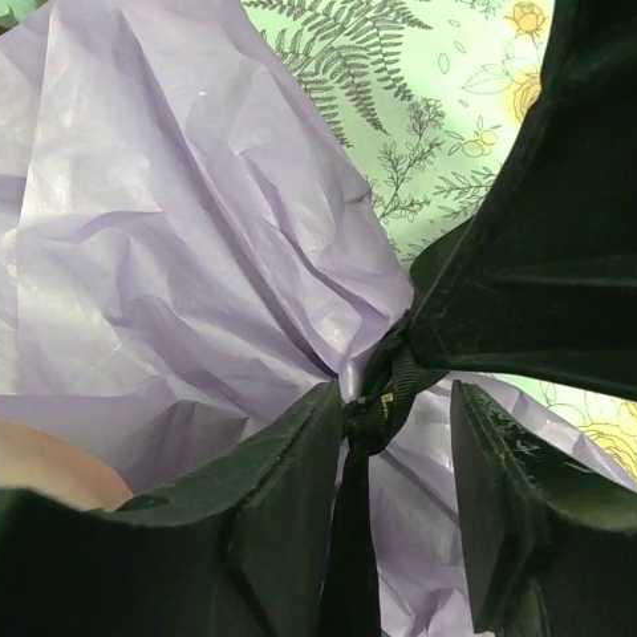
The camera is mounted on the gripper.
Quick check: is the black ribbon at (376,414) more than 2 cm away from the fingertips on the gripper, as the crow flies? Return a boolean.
False
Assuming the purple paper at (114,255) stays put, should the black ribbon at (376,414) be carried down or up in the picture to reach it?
Up.
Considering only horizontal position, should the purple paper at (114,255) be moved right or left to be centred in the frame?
Right.
